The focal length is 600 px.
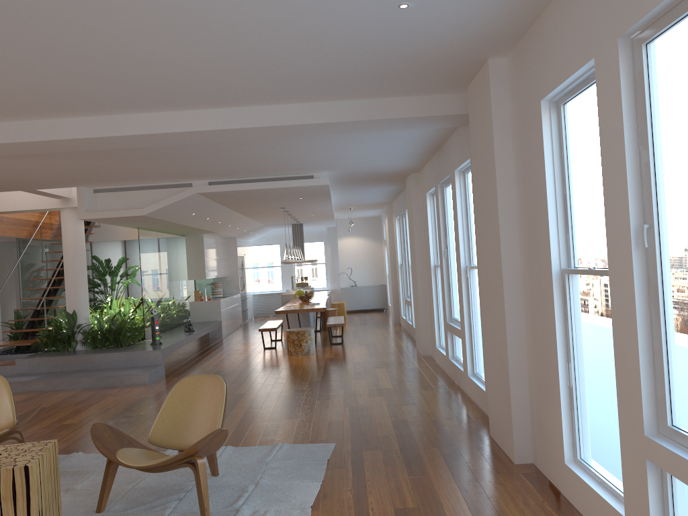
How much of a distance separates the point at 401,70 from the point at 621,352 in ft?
8.23

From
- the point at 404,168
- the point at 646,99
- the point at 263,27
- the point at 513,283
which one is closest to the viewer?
the point at 646,99

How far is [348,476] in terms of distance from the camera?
408 cm

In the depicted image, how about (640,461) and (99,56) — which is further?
(99,56)

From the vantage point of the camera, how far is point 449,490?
3.71 metres

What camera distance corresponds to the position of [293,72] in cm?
414

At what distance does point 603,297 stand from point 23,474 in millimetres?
3092

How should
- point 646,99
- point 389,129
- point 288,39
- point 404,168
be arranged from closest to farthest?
point 646,99 → point 288,39 → point 389,129 → point 404,168

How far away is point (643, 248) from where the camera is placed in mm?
2513

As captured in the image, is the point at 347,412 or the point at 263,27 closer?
the point at 263,27

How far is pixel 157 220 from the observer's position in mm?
8894

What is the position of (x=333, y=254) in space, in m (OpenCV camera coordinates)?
(-0.31, -0.09, 17.92)

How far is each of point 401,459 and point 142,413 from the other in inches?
127

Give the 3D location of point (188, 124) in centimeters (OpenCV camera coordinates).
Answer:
(-129, -110, 494)

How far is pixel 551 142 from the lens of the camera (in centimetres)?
349

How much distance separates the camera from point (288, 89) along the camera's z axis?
4531 millimetres

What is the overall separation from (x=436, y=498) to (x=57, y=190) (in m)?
7.37

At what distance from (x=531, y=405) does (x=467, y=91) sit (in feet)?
8.32

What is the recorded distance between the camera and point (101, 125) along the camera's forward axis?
194 inches

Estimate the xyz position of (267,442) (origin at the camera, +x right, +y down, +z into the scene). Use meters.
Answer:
(-0.64, 1.54, 4.98)

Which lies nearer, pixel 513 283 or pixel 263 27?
pixel 263 27

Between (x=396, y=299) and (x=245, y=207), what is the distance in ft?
15.3

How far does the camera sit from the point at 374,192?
10997 millimetres
